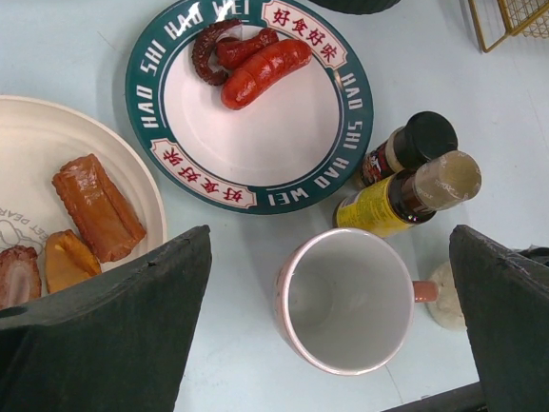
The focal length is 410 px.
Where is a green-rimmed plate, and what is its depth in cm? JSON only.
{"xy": [259, 159], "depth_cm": 33.7}
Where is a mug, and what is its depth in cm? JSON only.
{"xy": [349, 293], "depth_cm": 29.8}
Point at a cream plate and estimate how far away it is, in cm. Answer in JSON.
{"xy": [4, 140], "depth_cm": 27.6}
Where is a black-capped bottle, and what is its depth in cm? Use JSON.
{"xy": [424, 138], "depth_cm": 27.6}
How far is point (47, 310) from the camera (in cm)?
7.5
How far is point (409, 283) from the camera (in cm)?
24.7
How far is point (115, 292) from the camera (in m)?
0.087
